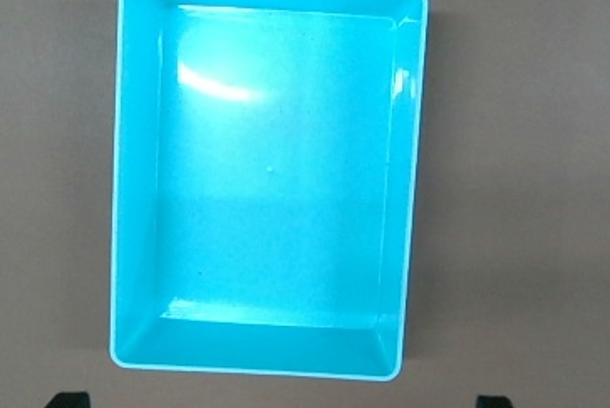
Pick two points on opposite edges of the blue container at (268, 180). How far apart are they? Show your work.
Actual size ≈ 24.6 cm
Edges: (114, 168), (414, 184)
Apparent size = √((414 - 114)² + (184 - 168)²) = 300 px
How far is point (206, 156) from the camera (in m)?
0.617
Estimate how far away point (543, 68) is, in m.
0.614
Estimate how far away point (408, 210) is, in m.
0.534
